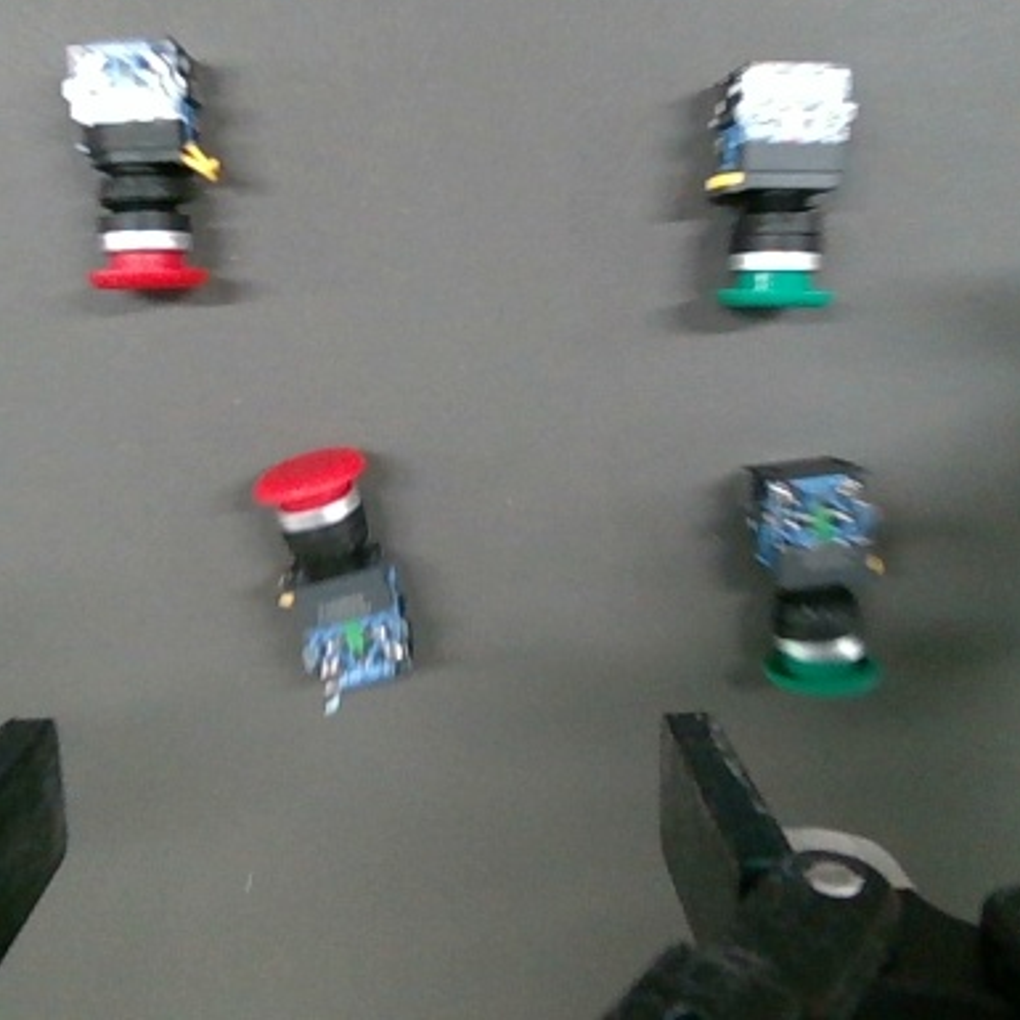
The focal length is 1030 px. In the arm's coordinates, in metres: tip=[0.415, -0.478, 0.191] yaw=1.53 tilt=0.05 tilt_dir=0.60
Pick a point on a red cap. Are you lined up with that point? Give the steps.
Red cap: at (319, 478)
Going straight down, the gripper lands at: (385, 498)
Offset right in the image ≈ -0.021 m
Offset up in the image ≈ 0.014 m
Image right, in the arm's axes = (cos(yaw), sin(yaw)) = (cos(1.53), sin(1.53)) = (0.041, 0.999)
Image up, in the arm's axes = (-sin(yaw), cos(yaw)) = (-0.999, 0.041)
Move = offset right × image right + offset up × image up = -0.021 × (0.041, 0.999) + 0.014 × (-0.999, 0.041) = (-0.015, -0.020) m
New position = tip + move = (0.415, -0.478) + (-0.015, -0.020) = (0.400, -0.498) m
Length of the move = √((-0.015)² + (-0.020)²) = 0.025 m
Lined up (within 0.02 m)? 0.025 ≥ 0.02, so no
